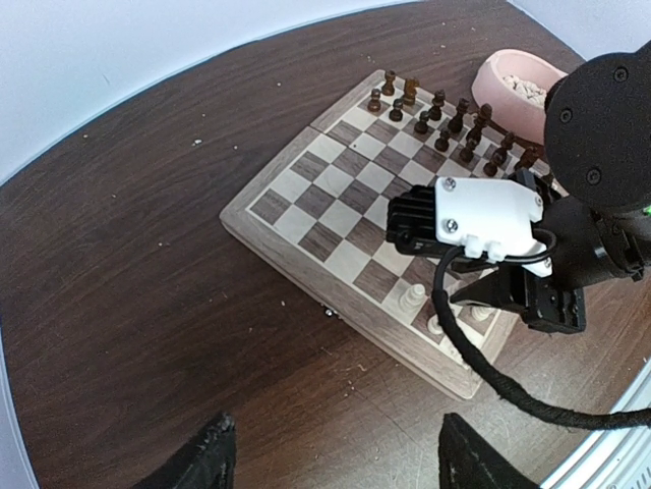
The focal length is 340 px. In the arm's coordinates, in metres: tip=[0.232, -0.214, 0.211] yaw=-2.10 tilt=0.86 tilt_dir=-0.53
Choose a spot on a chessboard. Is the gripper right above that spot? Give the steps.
Chessboard: at (310, 214)
Where the gripper would land: (336, 414)
Gap right in the image ≈ -0.026 m
Gap up in the image ≈ 0.178 m
Image right, in the arm's axes = (cos(yaw), sin(yaw)) = (cos(-2.10), sin(-2.10)) = (-0.505, -0.863)
Image up, in the arm's axes = (-sin(yaw), cos(yaw)) = (0.863, -0.505)
Move = gap right × image right + gap up × image up = -0.026 × (-0.505, -0.863) + 0.178 × (0.863, -0.505) = (0.167, -0.067) m
New position = tip + move = (0.232, -0.214) + (0.167, -0.067) = (0.399, -0.281) m
Distance to move = √(0.167² + (-0.067)²) = 0.180 m
Lined up (within 0.02 m)? 0.180 ≥ 0.02, so no
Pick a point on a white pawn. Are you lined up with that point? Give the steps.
White pawn: at (412, 300)
Where the gripper would land: (336, 414)
Gap right in the image ≈ 0.064 m
Gap up in the image ≈ 0.097 m
Image right, in the arm's axes = (cos(yaw), sin(yaw)) = (cos(-2.10), sin(-2.10)) = (-0.505, -0.863)
Image up, in the arm's axes = (-sin(yaw), cos(yaw)) = (0.863, -0.505)
Move = gap right × image right + gap up × image up = 0.064 × (-0.505, -0.863) + 0.097 × (0.863, -0.505) = (0.051, -0.104) m
New position = tip + move = (0.232, -0.214) + (0.051, -0.104) = (0.283, -0.318) m
Distance to move = √(0.051² + (-0.104)²) = 0.116 m
Lined up (within 0.02 m)? 0.116 ≥ 0.02, so no
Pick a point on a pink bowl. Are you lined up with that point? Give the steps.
Pink bowl: at (521, 116)
Where the gripper would land: (336, 414)
Gap right in the image ≈ 0.236 m
Gap up in the image ≈ 0.331 m
Image right, in the arm's axes = (cos(yaw), sin(yaw)) = (cos(-2.10), sin(-2.10)) = (-0.505, -0.863)
Image up, in the arm's axes = (-sin(yaw), cos(yaw)) = (0.863, -0.505)
Move = gap right × image right + gap up × image up = 0.236 × (-0.505, -0.863) + 0.331 × (0.863, -0.505) = (0.166, -0.371) m
New position = tip + move = (0.232, -0.214) + (0.166, -0.371) = (0.398, -0.585) m
Distance to move = √(0.166² + (-0.371)²) = 0.406 m
Lined up (within 0.02 m)? 0.406 ≥ 0.02, so no
